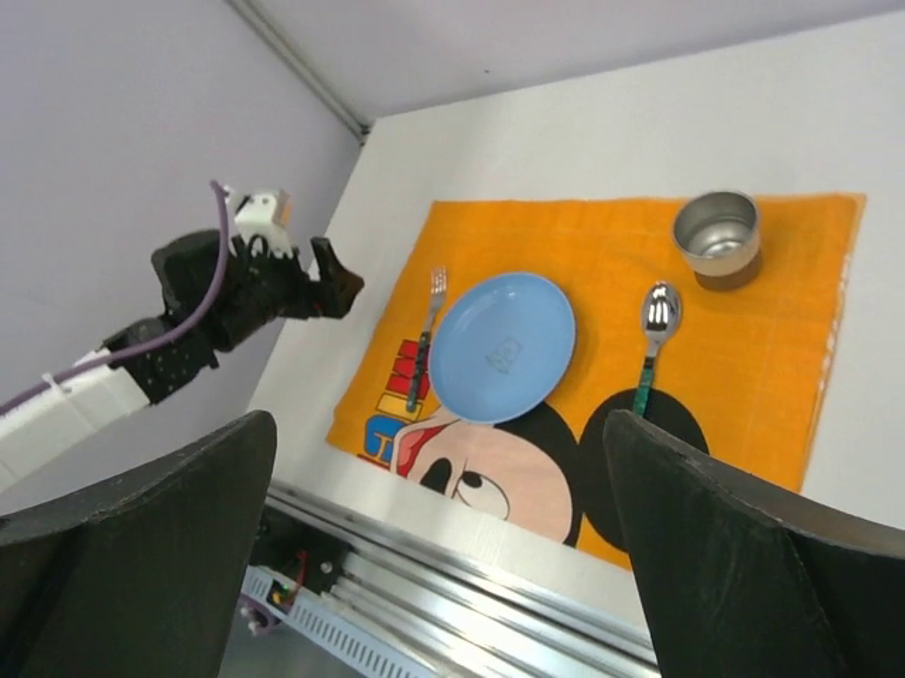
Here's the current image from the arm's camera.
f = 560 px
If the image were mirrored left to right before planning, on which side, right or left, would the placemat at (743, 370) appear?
left
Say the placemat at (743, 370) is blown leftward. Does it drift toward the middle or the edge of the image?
the middle
